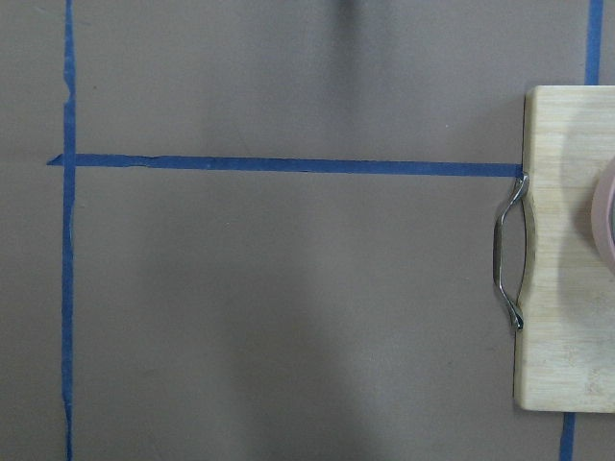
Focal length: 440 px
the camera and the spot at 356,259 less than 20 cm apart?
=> nope
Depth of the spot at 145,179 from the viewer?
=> 35.5 cm
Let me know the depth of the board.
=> 32.2 cm
